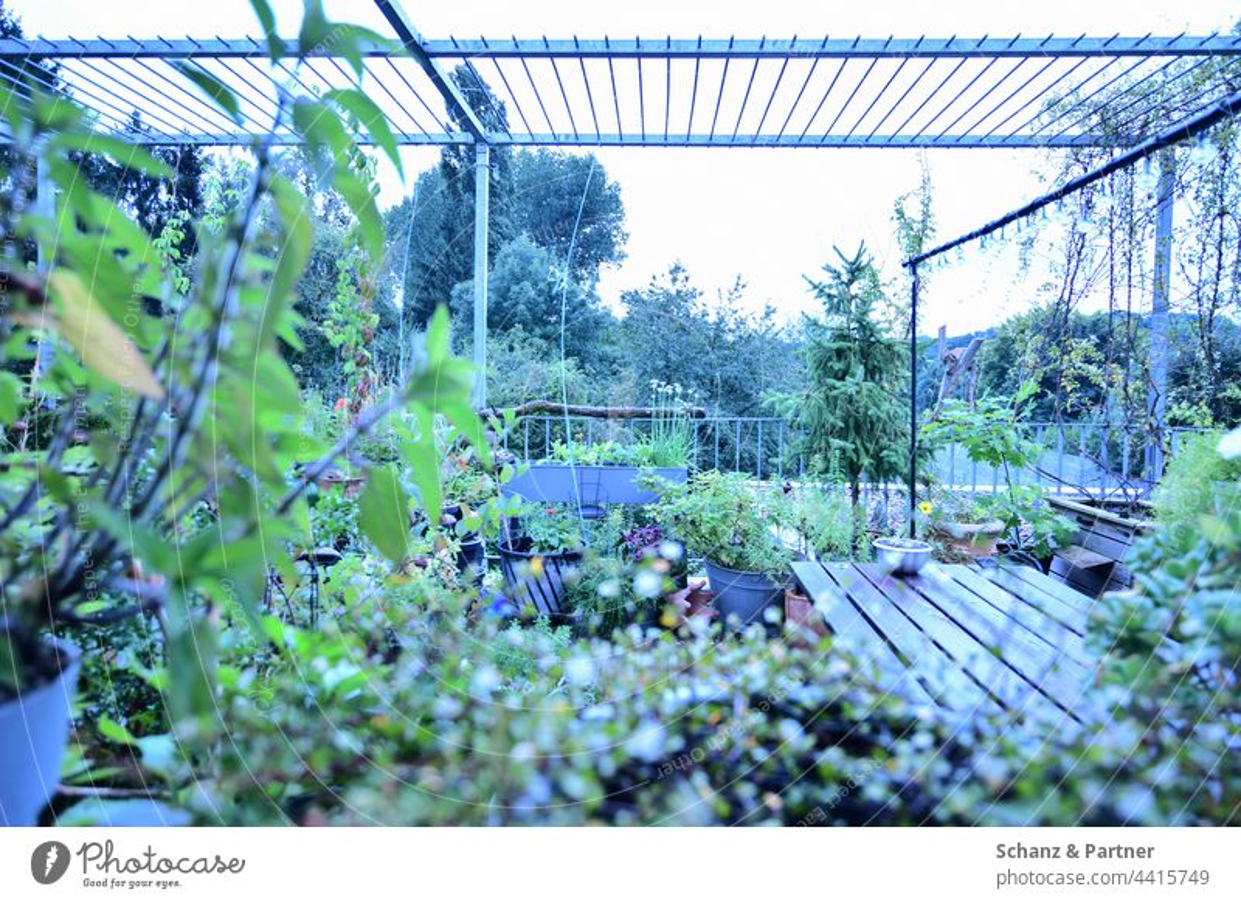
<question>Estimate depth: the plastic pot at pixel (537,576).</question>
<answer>roughly 264.4 cm</answer>
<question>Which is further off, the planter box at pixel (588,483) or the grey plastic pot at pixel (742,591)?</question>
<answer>the planter box</answer>
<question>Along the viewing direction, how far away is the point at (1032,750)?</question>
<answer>roughly 97.1 cm</answer>
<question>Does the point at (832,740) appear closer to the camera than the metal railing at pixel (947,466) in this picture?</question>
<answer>yep</answer>
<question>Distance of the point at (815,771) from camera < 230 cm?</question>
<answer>yep</answer>
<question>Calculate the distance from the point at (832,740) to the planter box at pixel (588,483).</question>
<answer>roughly 224.0 cm</answer>
